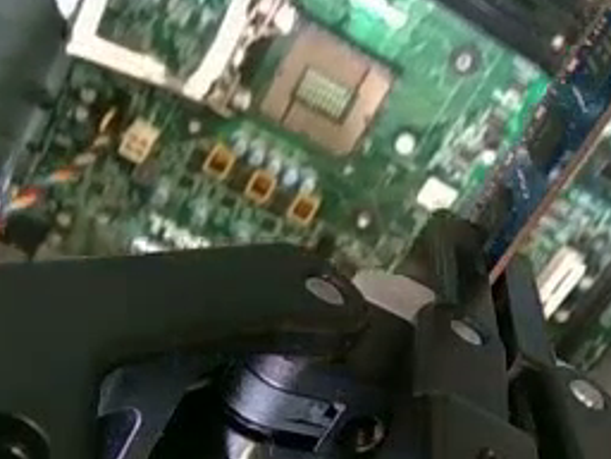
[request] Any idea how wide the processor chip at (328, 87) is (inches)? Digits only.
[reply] 1.6
